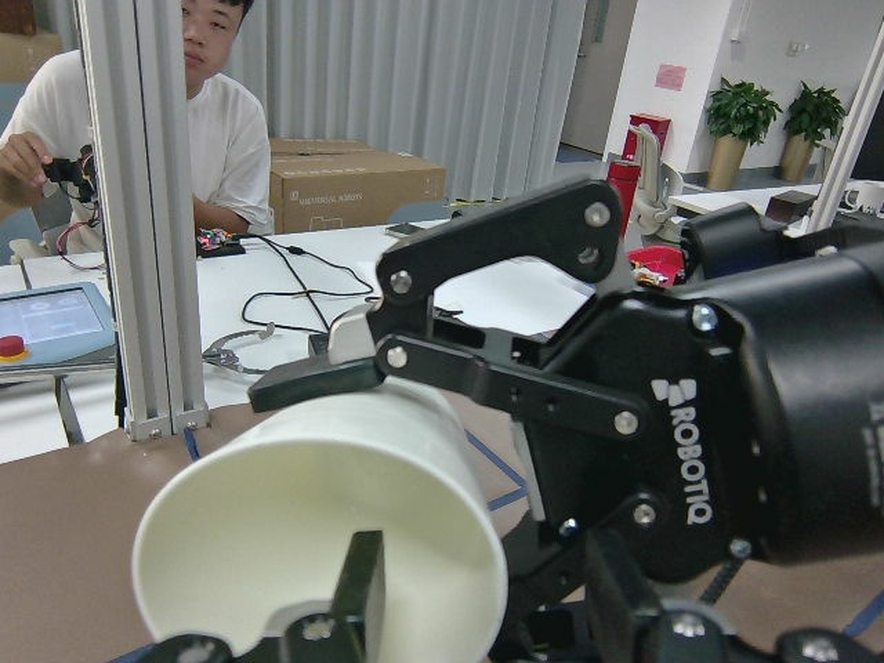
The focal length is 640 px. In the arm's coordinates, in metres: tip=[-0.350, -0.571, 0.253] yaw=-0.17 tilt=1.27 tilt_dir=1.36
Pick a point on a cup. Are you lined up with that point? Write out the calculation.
Cup: at (243, 537)
Where the gripper would land if it went straight down: (495, 563)
Error right in the picture: about -0.063 m
Error up in the picture: about 0.000 m
Picture right, in the arm's axes = (cos(yaw), sin(yaw)) = (cos(-0.17), sin(-0.17)) = (0.986, -0.169)
Picture up, in the arm's axes = (-sin(yaw), cos(yaw)) = (0.169, 0.986)
Move = error right * picture right + error up * picture up = -0.063 * (0.986, -0.169) + 0.000 * (0.169, 0.986) = (-0.062, 0.011) m
Goal = tip + move = (-0.350, -0.571) + (-0.062, 0.011) = (-0.412, -0.560) m
Length of the move = sqrt((-0.062)^2 + 0.011^2) = 0.063 m
Lined up (within 0.02 m)? 0.063 >= 0.02, so no
